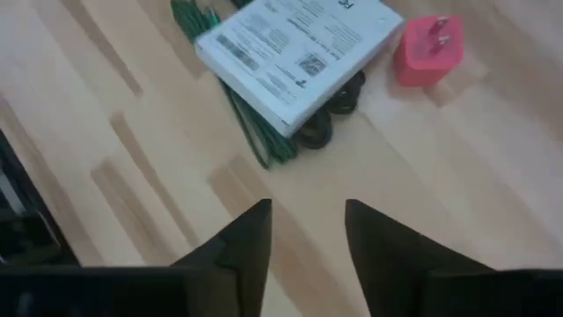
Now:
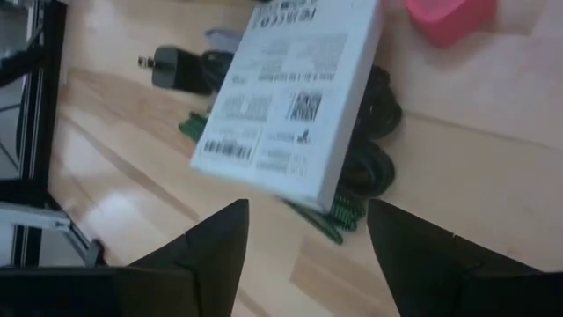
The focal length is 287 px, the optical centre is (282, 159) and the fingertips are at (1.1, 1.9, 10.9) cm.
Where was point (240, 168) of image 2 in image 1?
[242, 72]
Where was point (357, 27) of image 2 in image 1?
[371, 38]
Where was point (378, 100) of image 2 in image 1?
[351, 91]
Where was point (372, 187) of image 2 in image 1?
[314, 141]
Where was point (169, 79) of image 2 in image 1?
out of view
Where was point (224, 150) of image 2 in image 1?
[235, 51]
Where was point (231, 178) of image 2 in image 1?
[230, 74]
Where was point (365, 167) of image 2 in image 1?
[317, 127]
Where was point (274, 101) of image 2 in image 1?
[292, 45]
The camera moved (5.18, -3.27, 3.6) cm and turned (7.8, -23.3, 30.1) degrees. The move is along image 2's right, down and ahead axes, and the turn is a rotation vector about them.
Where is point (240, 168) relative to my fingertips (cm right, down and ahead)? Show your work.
In image 1: (242, 72)
Lens distortion: small
Without the rotation = (242, 72) rotated by (-7.8, 23.3, -30.1) degrees = (327, 113)
Parallax in x = 327 - 240 = 87 px
Pixels from centre = 327 - 282 = 45 px
Depth = (focal length * move right - pixels from centre * move ahead) / parallax = (287 * 5.18 - 45 * 3.6) / 87 = (1486.66 - 162) / 87 = 1324.66 / 87 = 15.2 cm
Right of the camera = (x - centre x) * depth / focal length = (240 - 282) * 15.2 / 287 = -2.2 cm
Down from the camera = (y - centre y) * depth / focal length = (168 - 159) * 15.2 / 287 = 0.5 cm
From the fingertips = (right, down, depth) - fingertips = (-2.2, 0.5, 15.2) - (1.1, 1.9, 10.9) = (-3.3, -1.4, 4.3) cm
Between the fingers? no
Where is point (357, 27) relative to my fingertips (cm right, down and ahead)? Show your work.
In image 1: (371, 38)
Lens distortion: small
Without the rotation = (371, 38) rotated by (-7.8, 23.3, -30.1) degrees = (429, 1)
Parallax in x = 429 - 357 = 72 px
Pixels from centre = 429 - 282 = 147 px
Depth = (focal length * move right - pixels from centre * move ahead) / parallax = (287 * 5.18 - 147 * 3.6) / 72 = (1486.66 - 529.2) / 72 = 957.46 / 72 = 13.3 cm
Right of the camera = (x - centre x) * depth / focal length = (357 - 282) * 13.3 / 287 = 3.5 cm
Down from the camera = (y - centre y) * depth / focal length = (27 - 159) * 13.3 / 287 = -6.1 cm
From the fingertips = (right, down, depth) - fingertips = (3.5, -6.1, 13.3) - (1.1, 1.9, 10.9) = (2.4, -8.0, 2.4) cm
Between the fingers? no
